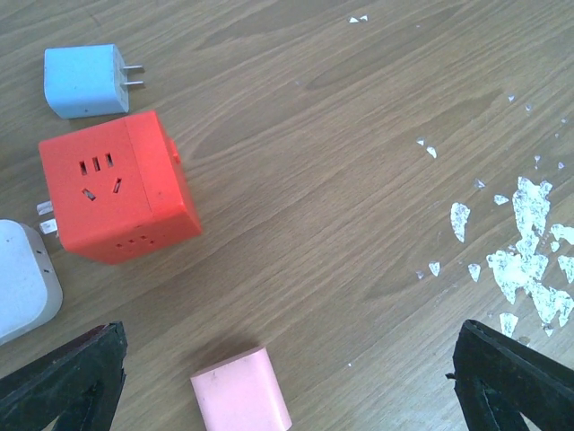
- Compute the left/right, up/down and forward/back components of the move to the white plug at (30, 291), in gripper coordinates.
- 141 millimetres to the left, 47 millimetres down, 85 millimetres forward.
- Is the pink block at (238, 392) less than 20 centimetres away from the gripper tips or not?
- yes
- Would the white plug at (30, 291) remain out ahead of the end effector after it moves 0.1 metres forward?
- no
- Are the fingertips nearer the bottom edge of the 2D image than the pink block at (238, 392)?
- No.
